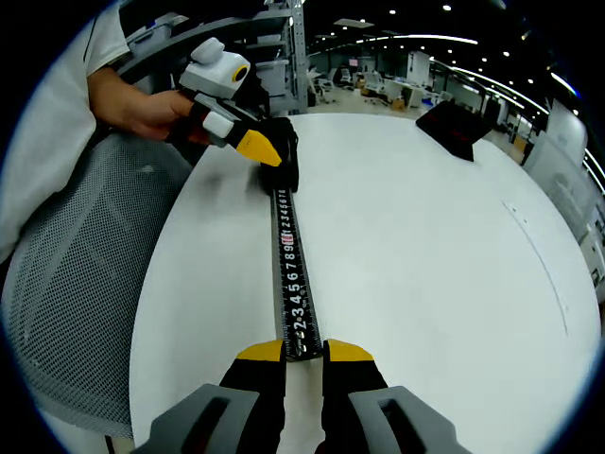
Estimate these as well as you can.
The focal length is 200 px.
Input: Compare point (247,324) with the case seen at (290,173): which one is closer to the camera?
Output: point (247,324)
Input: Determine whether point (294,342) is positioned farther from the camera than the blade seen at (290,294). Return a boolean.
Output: false
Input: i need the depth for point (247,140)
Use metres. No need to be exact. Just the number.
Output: 0.19
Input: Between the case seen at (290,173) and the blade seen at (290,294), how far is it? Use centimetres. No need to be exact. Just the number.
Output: 14
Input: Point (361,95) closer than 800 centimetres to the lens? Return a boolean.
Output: true
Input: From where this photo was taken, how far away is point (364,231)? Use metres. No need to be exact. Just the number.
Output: 0.20
